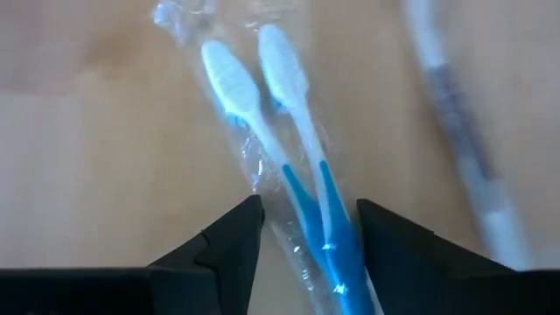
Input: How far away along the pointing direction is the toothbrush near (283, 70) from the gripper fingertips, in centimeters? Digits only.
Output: 1.0
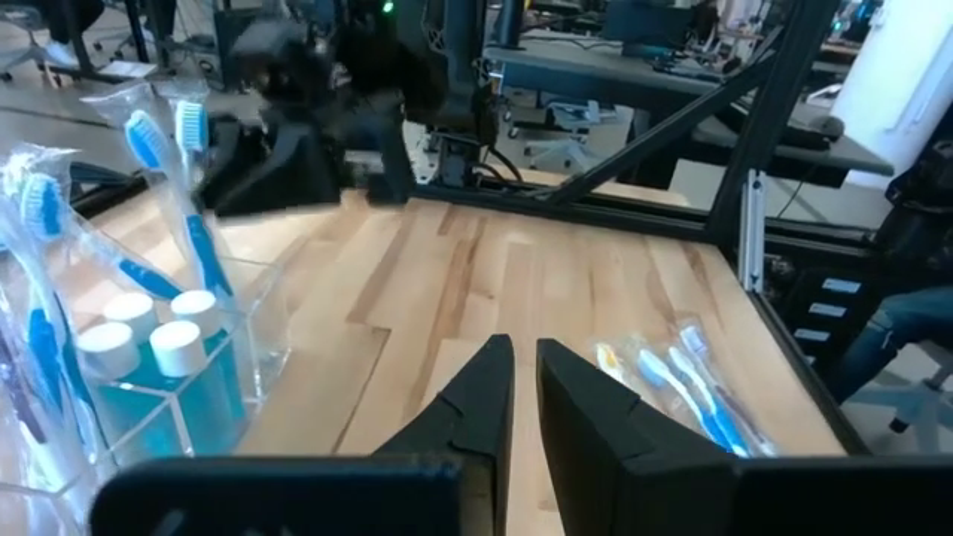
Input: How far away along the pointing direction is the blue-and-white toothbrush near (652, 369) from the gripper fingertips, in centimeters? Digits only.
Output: 24.8
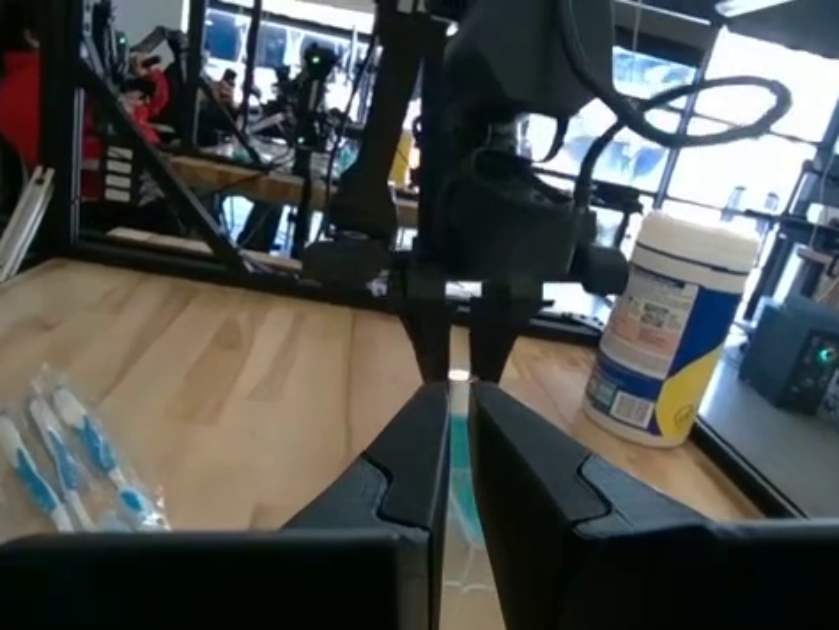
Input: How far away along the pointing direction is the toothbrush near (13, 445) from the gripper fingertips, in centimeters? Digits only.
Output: 20.6
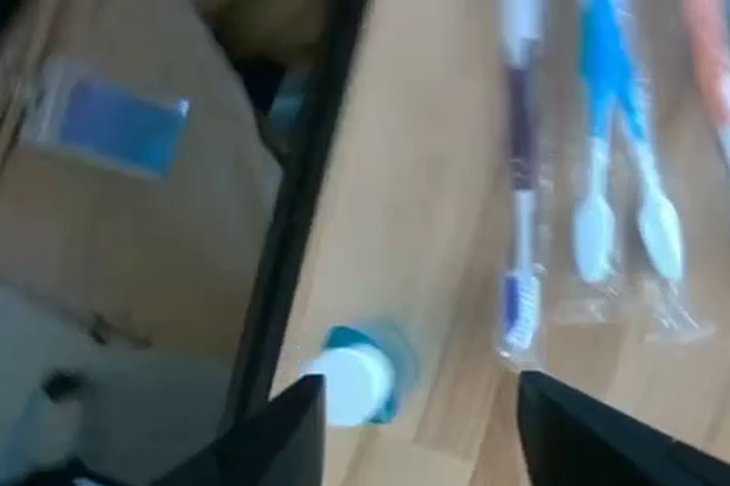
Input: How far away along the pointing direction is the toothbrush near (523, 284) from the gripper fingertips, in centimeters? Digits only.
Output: 11.5
